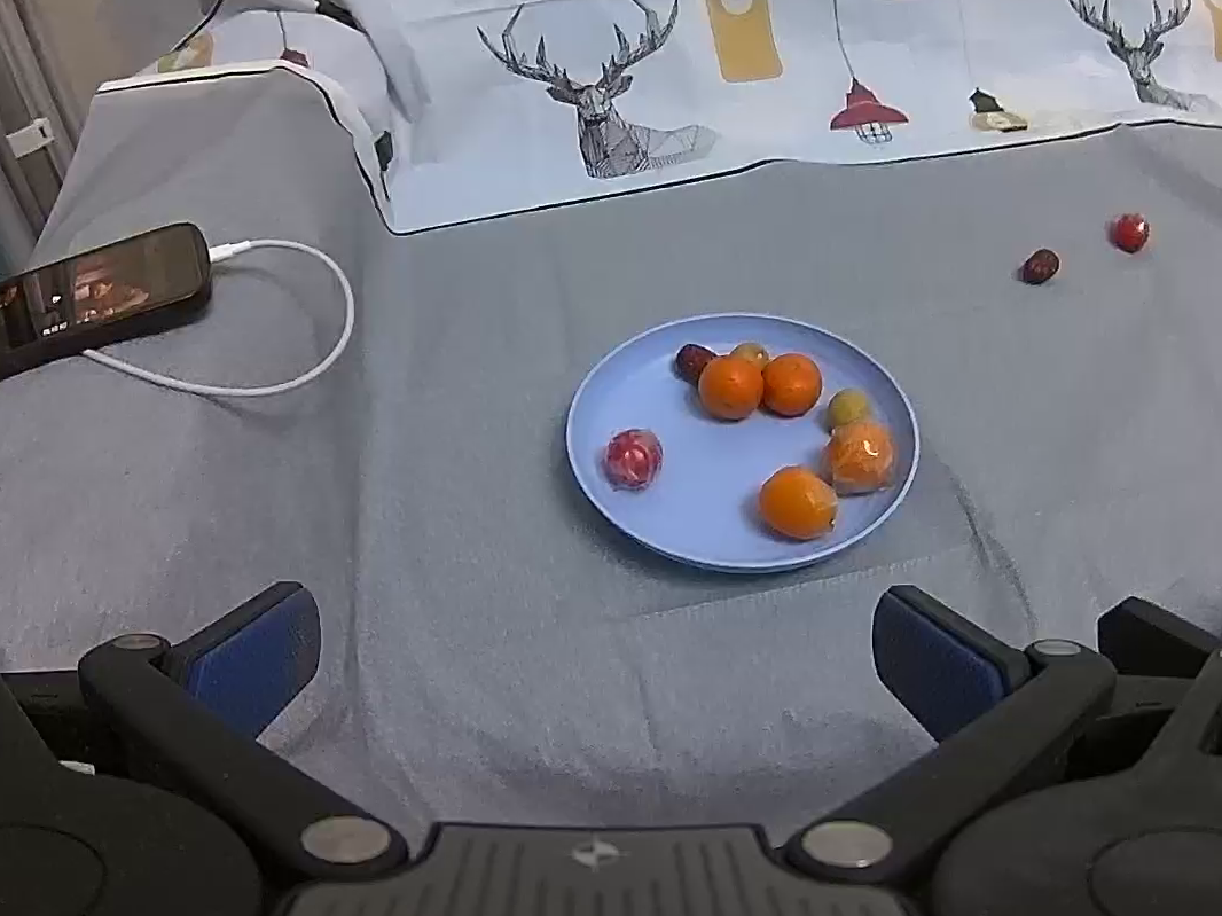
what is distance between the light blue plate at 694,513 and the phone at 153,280 0.308 m
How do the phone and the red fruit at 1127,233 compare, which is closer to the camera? the phone
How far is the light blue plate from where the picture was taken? 0.458 m
